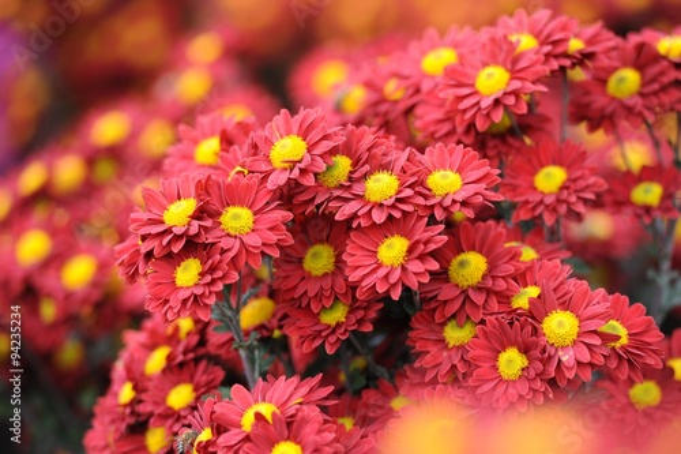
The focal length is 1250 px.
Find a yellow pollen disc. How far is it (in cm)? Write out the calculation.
Location: (467, 269)
Opposite edges: (450, 281), (484, 256)
Apparent size = √((484 − 450)² + (281 − 256)²) = 42 px
Actual size ≈ 1.8 cm
Distance from the camera = focal length × actual size ÷ apparent size = 1250 × 1.8 ÷ 42 = 53.6 cm
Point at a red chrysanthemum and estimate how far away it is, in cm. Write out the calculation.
Location: (392, 255)
Opposite edges: (347, 277), (443, 227)
Apparent size = √((443 − 347)² + (277 − 227)²) = 108 px
Actual size ≈ 4.5 cm
Distance from the camera = focal length × actual size ÷ apparent size = 1250 × 4.5 ÷ 108 = 52.1 cm
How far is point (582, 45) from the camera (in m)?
0.597
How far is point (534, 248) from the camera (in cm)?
58.2
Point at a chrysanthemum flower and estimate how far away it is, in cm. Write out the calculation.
Location: (492, 82)
Opposite edges: (450, 109), (540, 55)
Apparent size = √((540 − 450)² + (109 − 55)²) = 105 px
Actual size ≈ 4.9 cm
Distance from the camera = focal length × actual size ÷ apparent size = 1250 × 4.9 ÷ 105 = 58.3 cm
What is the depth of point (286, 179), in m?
0.524
